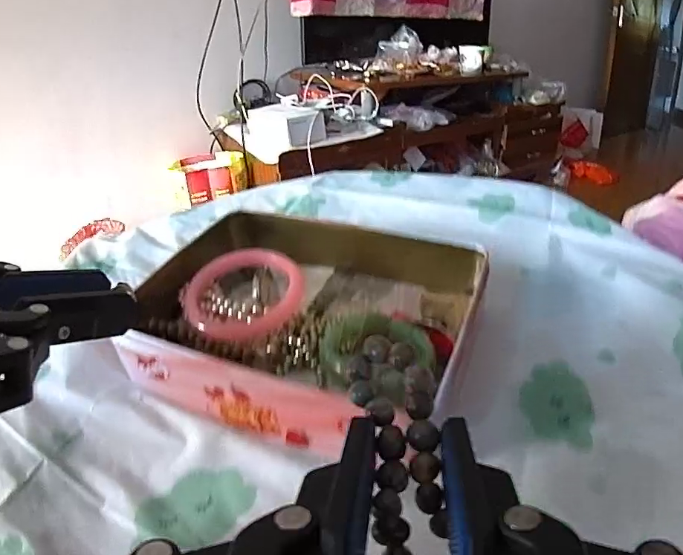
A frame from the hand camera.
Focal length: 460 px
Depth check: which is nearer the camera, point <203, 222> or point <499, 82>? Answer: Looks like point <203, 222>.
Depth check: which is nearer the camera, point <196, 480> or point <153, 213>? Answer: Looks like point <196, 480>.
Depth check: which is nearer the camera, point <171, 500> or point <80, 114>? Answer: Looks like point <171, 500>.
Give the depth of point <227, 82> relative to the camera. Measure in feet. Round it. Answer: The camera is 5 feet from point <227, 82>.
